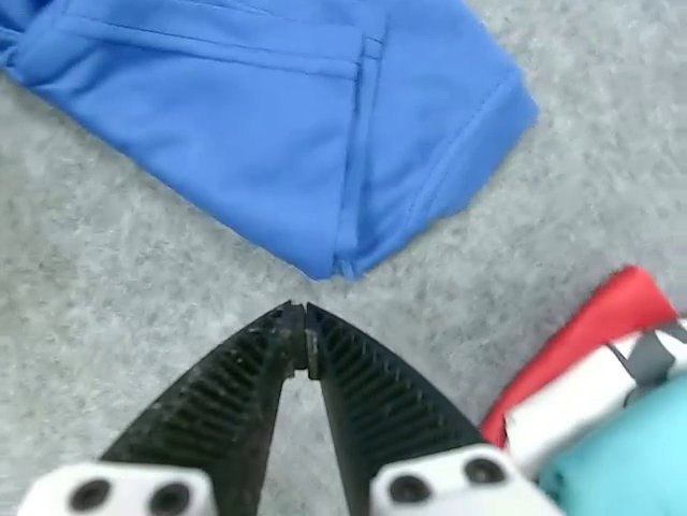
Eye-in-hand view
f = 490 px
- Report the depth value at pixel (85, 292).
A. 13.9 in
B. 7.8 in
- B.
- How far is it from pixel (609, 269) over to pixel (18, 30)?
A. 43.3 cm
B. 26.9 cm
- B.
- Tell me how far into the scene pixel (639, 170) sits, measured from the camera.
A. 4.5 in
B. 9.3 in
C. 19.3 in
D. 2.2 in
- B.
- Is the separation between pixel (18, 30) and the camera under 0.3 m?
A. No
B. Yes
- B.
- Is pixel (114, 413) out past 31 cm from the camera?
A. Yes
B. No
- B.
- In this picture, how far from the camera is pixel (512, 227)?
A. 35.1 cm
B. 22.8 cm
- B.
